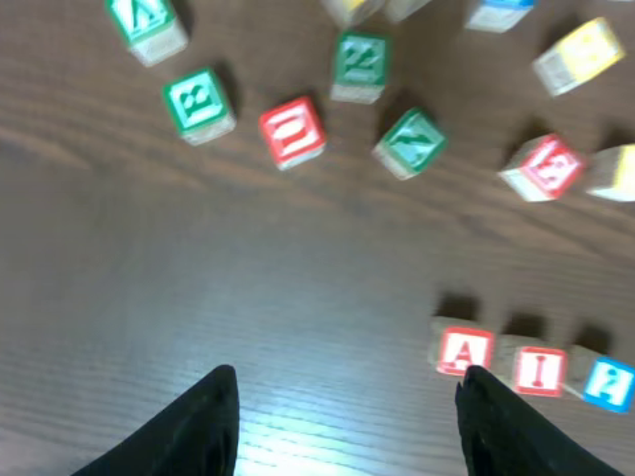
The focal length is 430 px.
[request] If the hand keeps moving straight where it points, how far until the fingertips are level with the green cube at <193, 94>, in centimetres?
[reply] Roughly 18.4 centimetres.
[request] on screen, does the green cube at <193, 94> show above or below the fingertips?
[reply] In the picture, the green cube at <193, 94> is above the fingertips.
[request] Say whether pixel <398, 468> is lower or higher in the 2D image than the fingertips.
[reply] In the 2D image, pixel <398, 468> appears lower than the fingertips.
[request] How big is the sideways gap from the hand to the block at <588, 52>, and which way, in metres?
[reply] 0.149 metres to the right to line up with the block at <588, 52>.
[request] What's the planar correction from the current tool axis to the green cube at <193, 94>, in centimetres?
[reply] The sideways and vertical offset from the gripper's axis to the green cube at <193, 94> is 8.7 centimetres to the left and 3.8 centimetres up.
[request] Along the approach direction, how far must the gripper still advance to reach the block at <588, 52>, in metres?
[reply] Around 0.216 metres to go.
